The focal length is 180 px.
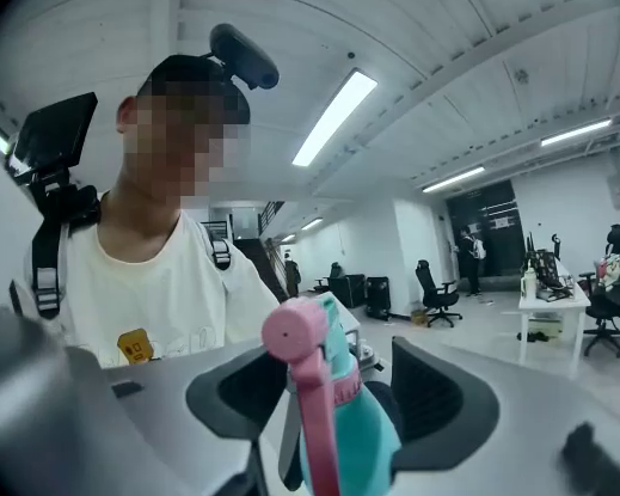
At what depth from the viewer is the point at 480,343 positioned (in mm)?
1537

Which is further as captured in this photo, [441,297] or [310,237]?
[310,237]

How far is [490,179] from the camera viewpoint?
8.847 feet

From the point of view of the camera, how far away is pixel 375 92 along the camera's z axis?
1.35 m

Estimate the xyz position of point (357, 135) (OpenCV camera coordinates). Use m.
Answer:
(0.569, -1.446, 2.033)

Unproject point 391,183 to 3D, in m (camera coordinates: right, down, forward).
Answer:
(1.591, -1.311, 3.246)

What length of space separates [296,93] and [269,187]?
200.8 cm

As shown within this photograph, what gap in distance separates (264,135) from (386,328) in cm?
355.8

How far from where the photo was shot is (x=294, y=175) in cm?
297.0

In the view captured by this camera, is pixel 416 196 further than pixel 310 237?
No

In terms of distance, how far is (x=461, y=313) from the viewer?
2.53 m

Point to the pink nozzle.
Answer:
[292, 331]

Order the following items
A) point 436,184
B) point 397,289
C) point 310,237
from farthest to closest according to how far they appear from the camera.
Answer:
point 310,237, point 397,289, point 436,184

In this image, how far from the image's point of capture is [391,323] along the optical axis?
3108mm

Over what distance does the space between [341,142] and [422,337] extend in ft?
10.20

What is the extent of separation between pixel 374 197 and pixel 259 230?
334.5 cm

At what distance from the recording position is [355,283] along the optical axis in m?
3.91

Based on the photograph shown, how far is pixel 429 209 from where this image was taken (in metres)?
3.69
